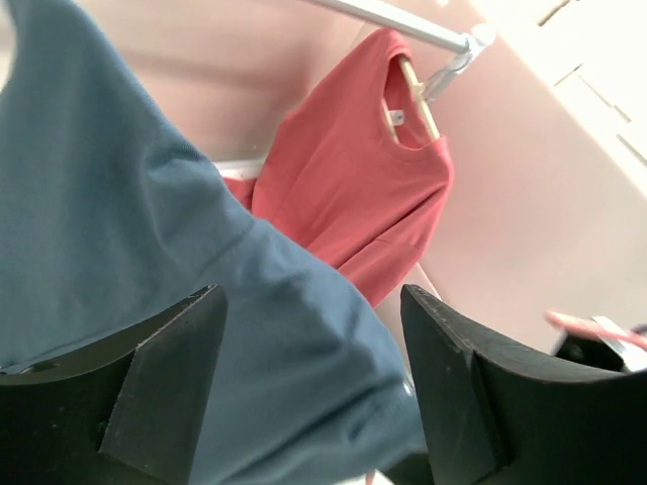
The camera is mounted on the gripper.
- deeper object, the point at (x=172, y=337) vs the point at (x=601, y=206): point at (x=601, y=206)
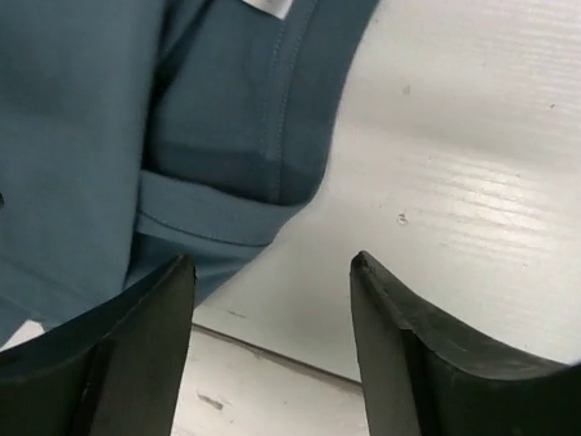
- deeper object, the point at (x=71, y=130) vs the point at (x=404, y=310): point at (x=71, y=130)
